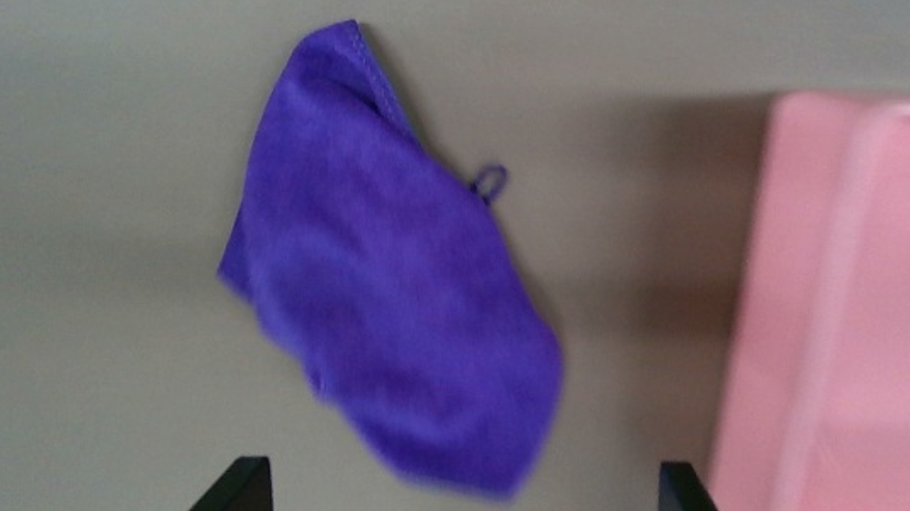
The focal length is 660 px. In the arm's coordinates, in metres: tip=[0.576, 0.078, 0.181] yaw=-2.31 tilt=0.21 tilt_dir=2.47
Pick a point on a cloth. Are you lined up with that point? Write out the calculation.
Cloth: pixel (369, 262)
Where the gripper would land: (484, 240)
Offset right in the image ≈ -0.058 m
Offset up in the image ≈ -0.008 m
Image right, in the arm's axes = (cos(yaw), sin(yaw)) = (cos(-2.31), sin(-2.31)) = (-0.674, -0.739)
Image up, in the arm's axes = (-sin(yaw), cos(yaw)) = (0.739, -0.674)
Move = offset right · image right + offset up · image up = -0.058 · (-0.674, -0.739) + (-0.008) · (0.739, -0.674) = (0.033, 0.048) m
Target = tip + move = (0.576, 0.078) + (0.033, 0.048) = (0.609, 0.126) m
Length of the move = √(0.033² + 0.048²) = 0.058 m
Lined up (within 0.02 m)? 0.058 ≥ 0.02, so no
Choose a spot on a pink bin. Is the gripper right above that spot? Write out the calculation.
Pink bin: pixel (887, 437)
Where the gripper would land: (484, 240)
Offset right in the image ≈ 0.237 m
Offset up in the image ≈ -0.131 m
Image right, in the arm's axes = (cos(yaw), sin(yaw)) = (cos(-2.31), sin(-2.31)) = (-0.674, -0.739)
Image up, in the arm's axes = (-sin(yaw), cos(yaw)) = (0.739, -0.674)
Move = offset right · image right + offset up · image up = 0.237 · (-0.674, -0.739) + (-0.131) · (0.739, -0.674) = (-0.257, -0.087) m
Target = tip + move = (0.576, 0.078) + (-0.257, -0.087) = (0.319, -0.009) m
Length of the move = √((-0.257)² + (-0.087)²) = 0.271 m
Lined up (within 0.02 m)? 0.271 ≥ 0.02, so no
